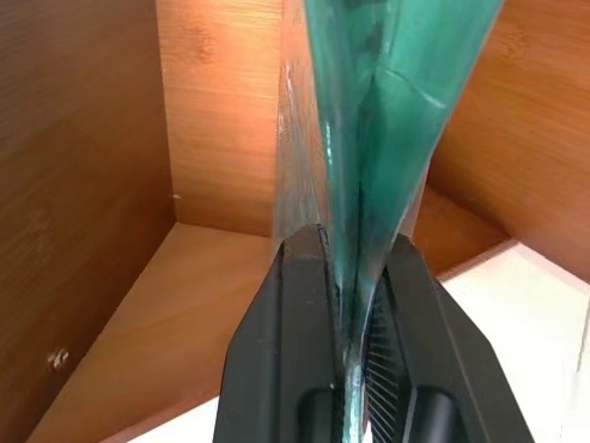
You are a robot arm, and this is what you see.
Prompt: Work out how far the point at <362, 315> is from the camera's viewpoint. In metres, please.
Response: 0.074

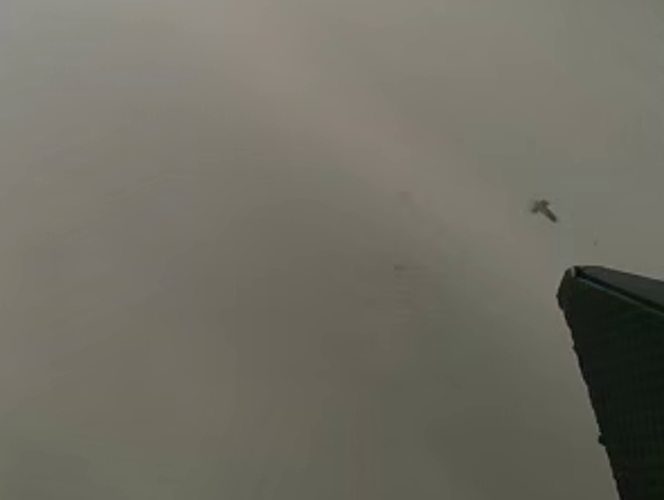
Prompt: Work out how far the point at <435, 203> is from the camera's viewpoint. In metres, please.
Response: 0.220

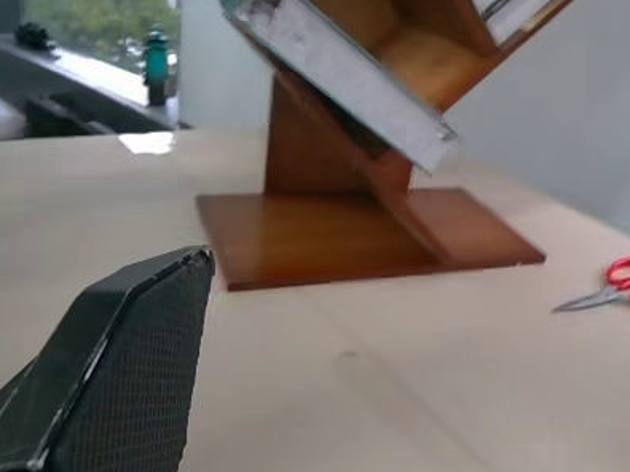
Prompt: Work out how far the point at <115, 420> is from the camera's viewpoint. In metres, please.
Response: 0.071

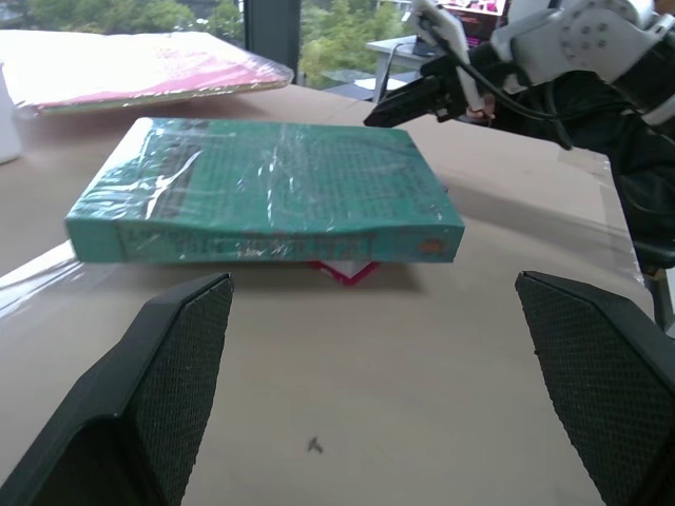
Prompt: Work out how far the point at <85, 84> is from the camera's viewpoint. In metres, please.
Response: 0.446

